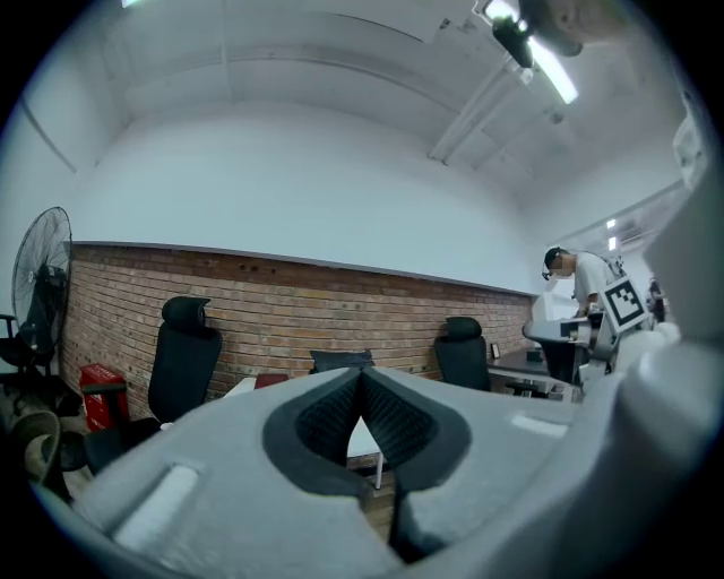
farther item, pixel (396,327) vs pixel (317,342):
pixel (396,327)
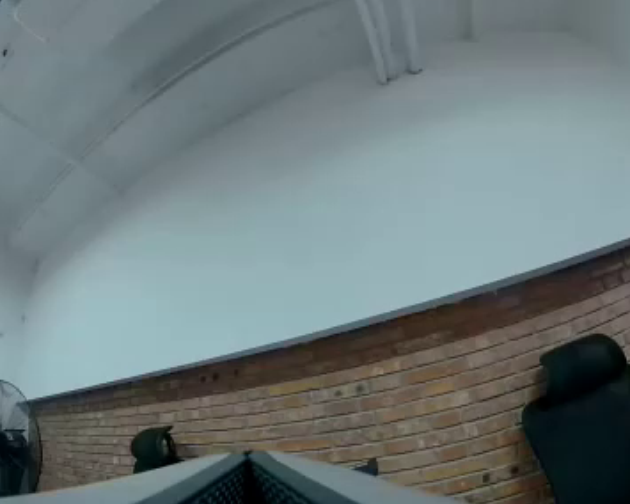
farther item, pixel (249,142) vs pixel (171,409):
pixel (249,142)
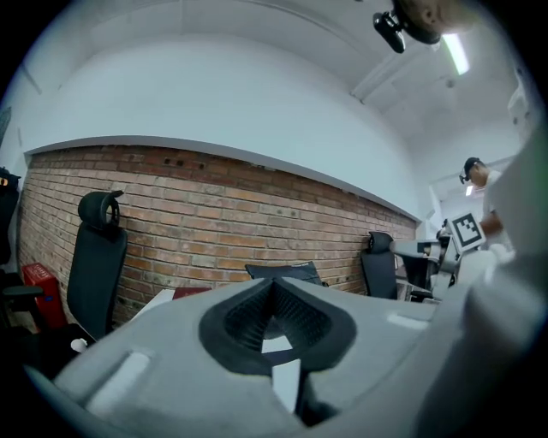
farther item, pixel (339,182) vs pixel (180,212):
pixel (339,182)
